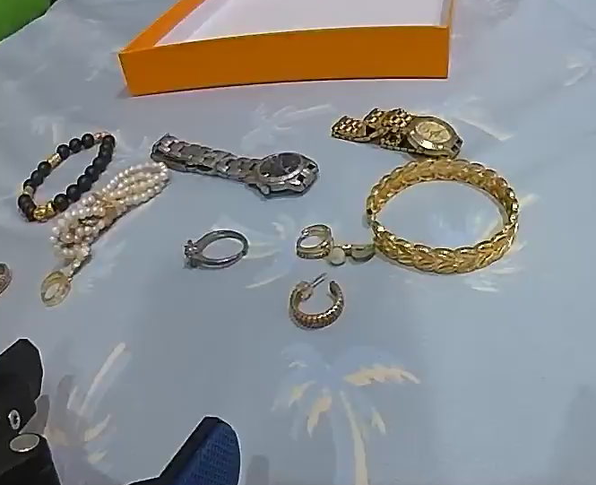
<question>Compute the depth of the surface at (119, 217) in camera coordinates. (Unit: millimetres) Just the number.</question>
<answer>247</answer>
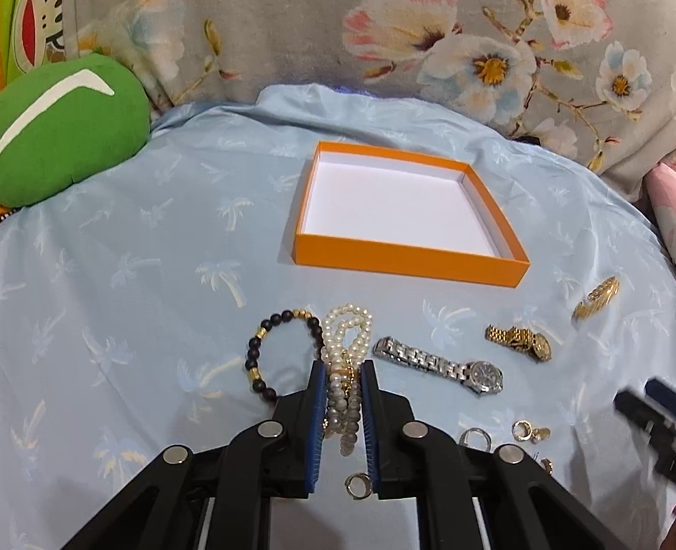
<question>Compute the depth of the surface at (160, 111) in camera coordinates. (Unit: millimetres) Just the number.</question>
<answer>478</answer>
